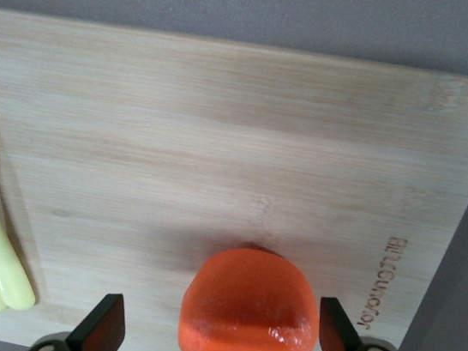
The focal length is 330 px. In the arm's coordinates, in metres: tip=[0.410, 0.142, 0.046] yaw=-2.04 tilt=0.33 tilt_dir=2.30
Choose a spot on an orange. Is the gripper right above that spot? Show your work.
Orange: pixel (249, 326)
Where the gripper would land: (222, 314)
Offset right in the image ~ 0.014 m
Offset up in the image ~ 0.003 m
Image right, in the arm's axes = (cos(yaw), sin(yaw)) = (cos(-2.04), sin(-2.04)) = (-0.452, -0.892)
Image up, in the arm's axes = (-sin(yaw), cos(yaw)) = (0.892, -0.452)
Move = offset right * image right + offset up * image up = 0.014 * (-0.452, -0.892) + 0.003 * (0.892, -0.452) = (-0.004, -0.014) m
Goal = tip + move = (0.410, 0.142) + (-0.004, -0.014) = (0.406, 0.128) m
Distance to move = sqrt((-0.004)**2 + (-0.014)**2) = 0.015 m
Lined up (within 0.02 m)? 0.015 < 0.02, so yes
